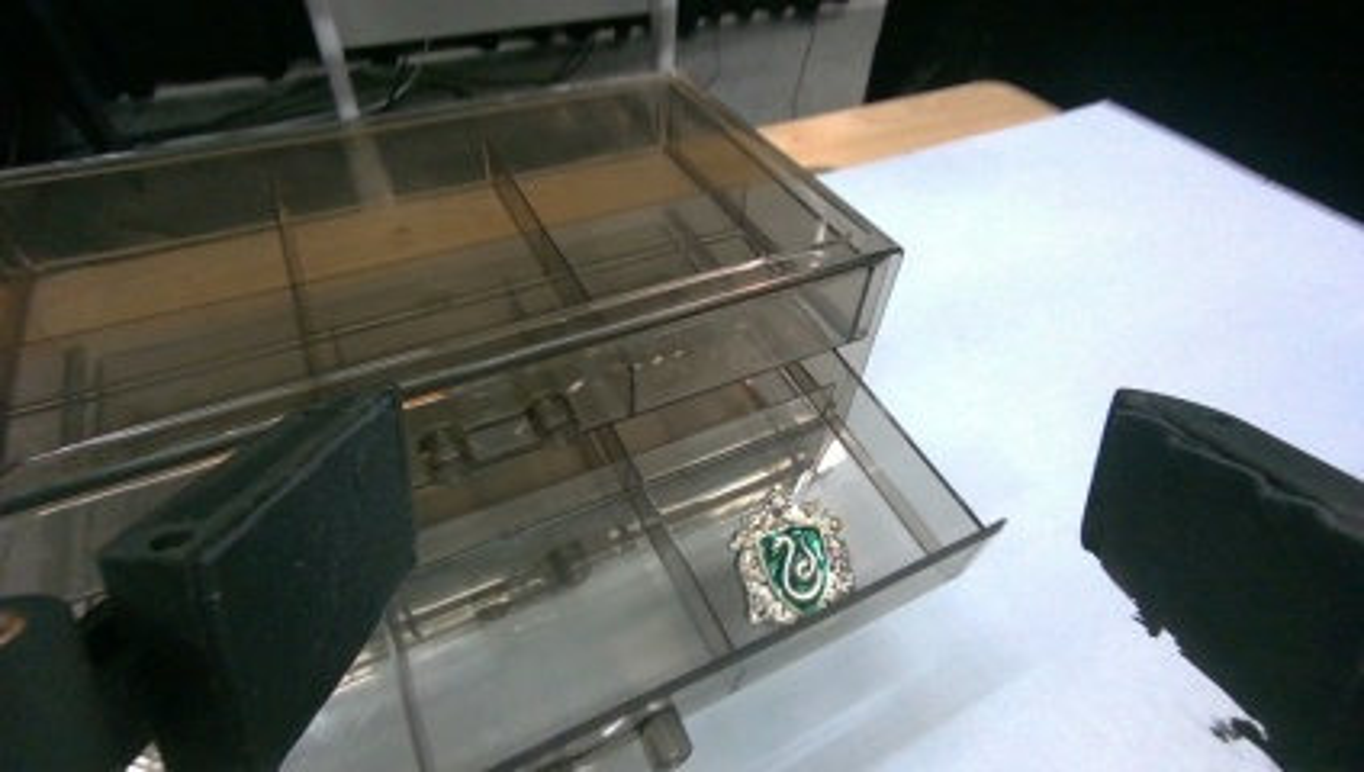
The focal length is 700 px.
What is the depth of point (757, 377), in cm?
21.9
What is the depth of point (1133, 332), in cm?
33.9
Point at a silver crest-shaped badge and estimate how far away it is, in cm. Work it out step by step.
Position in the image: (789, 545)
Endpoints: (737, 568), (839, 541)
Apparent size = √((839 − 737)² + (568 − 541)²) = 106 px
Physical size ≈ 3.0 cm
Distance from the camera = focal length × physical size / apparent size = 700 × 3.0 / 106 = 19.8 cm
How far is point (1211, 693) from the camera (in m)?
0.218
